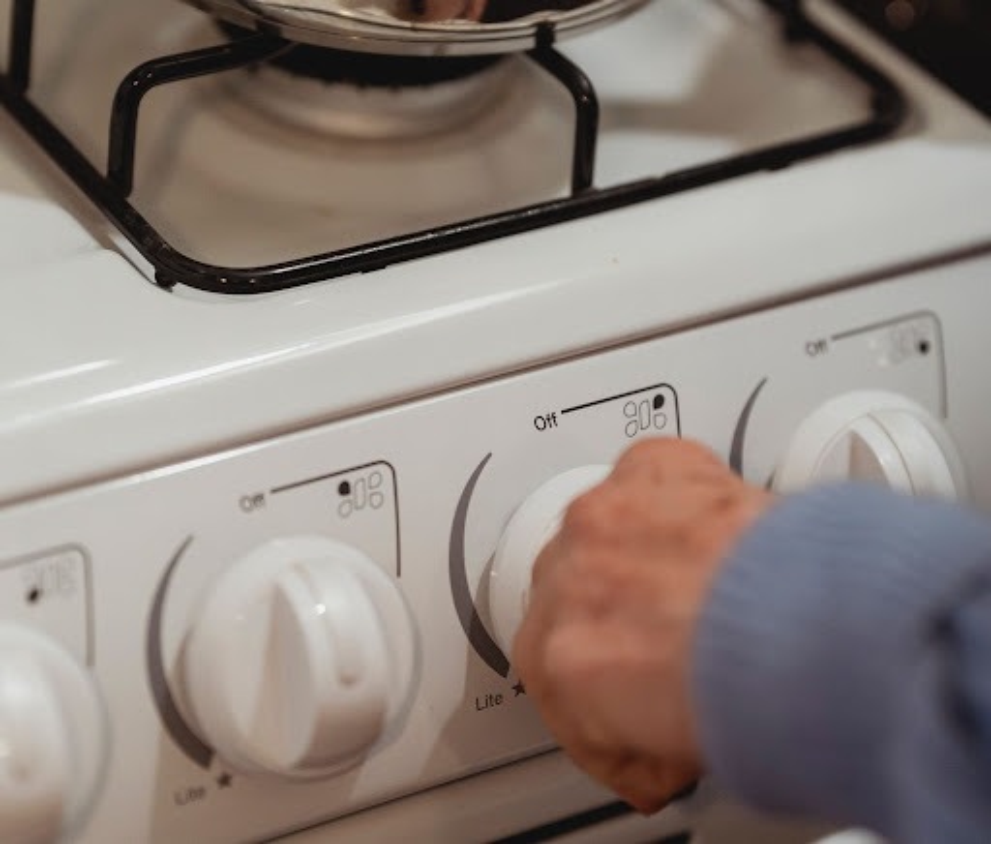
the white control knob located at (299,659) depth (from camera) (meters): 0.50
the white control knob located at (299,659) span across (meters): 0.05
